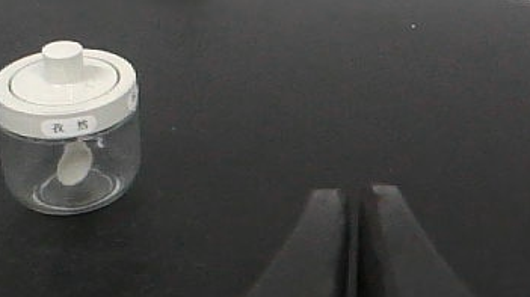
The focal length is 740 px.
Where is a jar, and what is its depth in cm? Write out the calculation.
Location: (67, 100)
Endpoints: (58, 41), (78, 213)
Span in the image = sqrt((78 - 58)^2 + (213 - 41)^2) = 173 px
Actual span ≈ 10.4 cm
Depth = focal length * actual span / span in the image = 740 * 10.4 / 173 = 44.5 cm
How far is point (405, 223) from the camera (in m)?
0.106
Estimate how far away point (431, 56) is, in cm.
68.6
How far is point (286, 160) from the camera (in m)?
0.521
